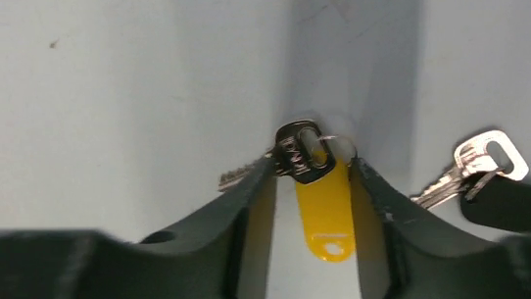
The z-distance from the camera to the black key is 15cm.
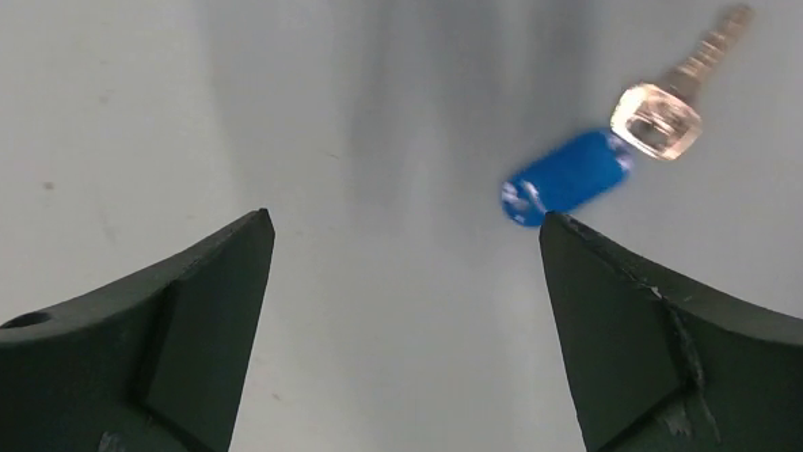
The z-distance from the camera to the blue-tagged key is 19cm.
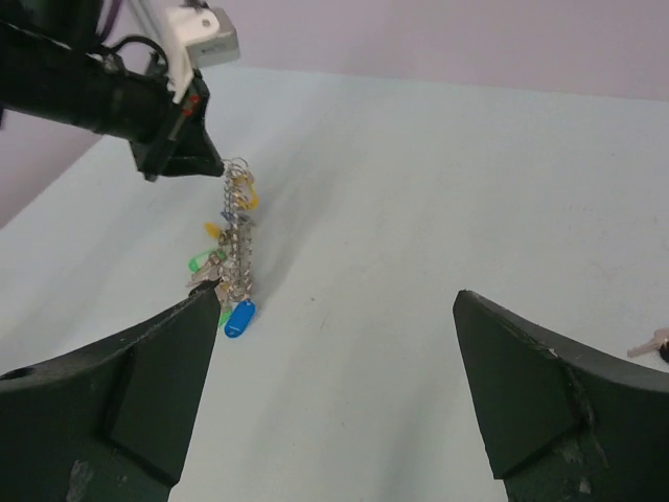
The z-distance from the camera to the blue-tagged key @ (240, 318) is 47cm.
